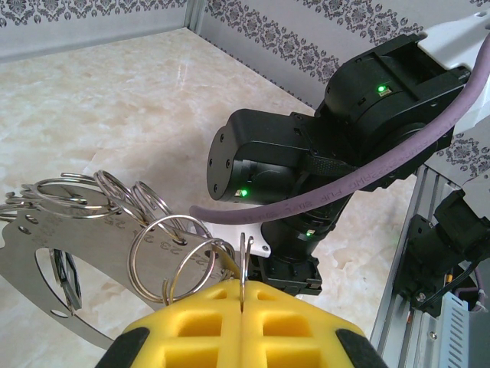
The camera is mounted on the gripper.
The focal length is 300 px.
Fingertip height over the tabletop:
25 cm
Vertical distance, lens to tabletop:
34 cm
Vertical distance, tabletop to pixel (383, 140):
25 cm
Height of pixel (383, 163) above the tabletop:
26 cm
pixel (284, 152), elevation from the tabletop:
22 cm
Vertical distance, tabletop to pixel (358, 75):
27 cm
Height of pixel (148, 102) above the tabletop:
0 cm
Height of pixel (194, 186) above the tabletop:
0 cm
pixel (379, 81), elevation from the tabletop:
27 cm
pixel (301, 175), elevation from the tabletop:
20 cm
